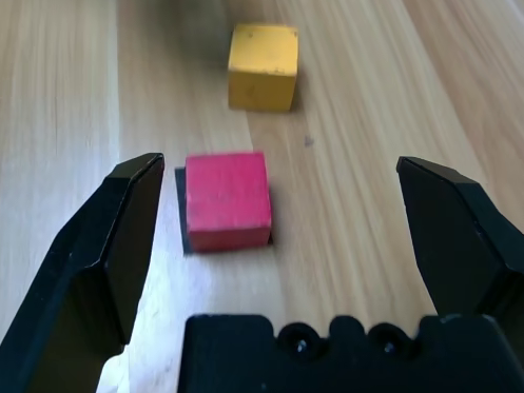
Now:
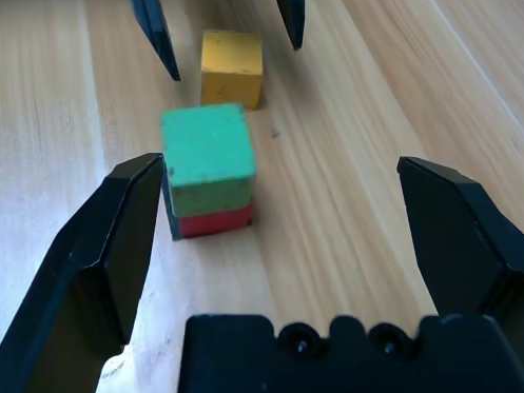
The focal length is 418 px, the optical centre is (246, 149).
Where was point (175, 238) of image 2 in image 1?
[186, 252]
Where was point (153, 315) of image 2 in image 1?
[156, 337]
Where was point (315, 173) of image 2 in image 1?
[351, 189]
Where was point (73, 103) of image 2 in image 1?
[93, 96]
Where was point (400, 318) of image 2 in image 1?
hidden
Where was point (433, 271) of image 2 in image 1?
on the gripper
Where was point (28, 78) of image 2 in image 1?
[51, 67]
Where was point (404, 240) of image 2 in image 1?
hidden
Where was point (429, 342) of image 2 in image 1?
on the gripper
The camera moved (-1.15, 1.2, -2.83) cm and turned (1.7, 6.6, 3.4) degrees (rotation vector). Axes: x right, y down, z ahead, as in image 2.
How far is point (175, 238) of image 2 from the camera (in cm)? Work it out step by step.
In image 1: (186, 252)
Lens distortion: small
Corrected for the turn = (186, 252) rotated by (-1.7, -6.6, -3.4) degrees = (142, 273)
Disparity in y = 273 - 238 = 35 px
Pixels from centre = 273 - 149 = 124 px
Depth = (focal length · move down - pixels from centre · move ahead) / disparity = (418 · 1.2 - 124 · (-2.83)) / 35 = (501.6 - (-350.92)) / 35 = 852.52 / 35 = 24.4 cm
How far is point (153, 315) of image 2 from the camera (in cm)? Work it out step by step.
In image 1: (156, 337)
Lens distortion: small
Corrected for the turn = (156, 337) rotated by (-1.7, -6.6, -3.4) degrees = (115, 365)
Disparity in y = 365 - 315 = 50 px
Pixels from centre = 365 - 149 = 216 px
Depth = (focal length · move down - pixels from centre · move ahead) / disparity = (418 · 1.2 - 216 · (-2.83)) / 50 = (501.6 - (-611.28)) / 50 = 1112.88 / 50 = 22.3 cm
